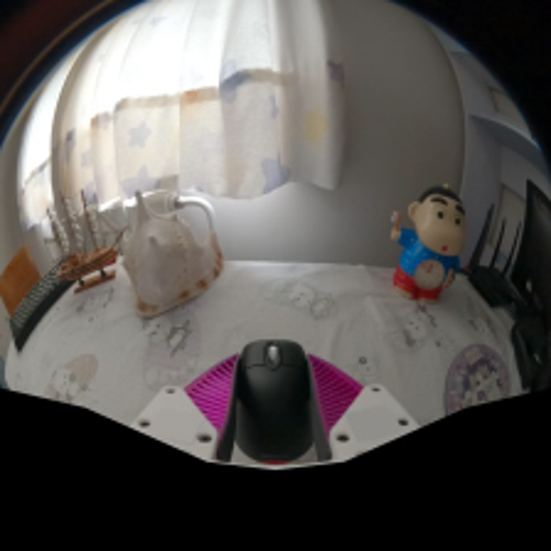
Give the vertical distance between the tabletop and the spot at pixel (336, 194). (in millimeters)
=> Its height is 94 mm.
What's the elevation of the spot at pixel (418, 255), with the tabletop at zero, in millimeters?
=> It's 94 mm up.
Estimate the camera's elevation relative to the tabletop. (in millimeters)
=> The camera is at 255 mm.
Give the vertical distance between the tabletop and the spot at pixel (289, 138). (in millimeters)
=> Its height is 254 mm.
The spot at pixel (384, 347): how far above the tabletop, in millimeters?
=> Its height is 0 mm.
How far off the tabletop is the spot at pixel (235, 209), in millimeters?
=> It's 28 mm up.
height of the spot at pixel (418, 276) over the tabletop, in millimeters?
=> It's 56 mm up.
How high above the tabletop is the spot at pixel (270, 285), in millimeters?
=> Its height is 0 mm.
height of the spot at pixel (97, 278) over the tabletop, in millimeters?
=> Its height is 17 mm.
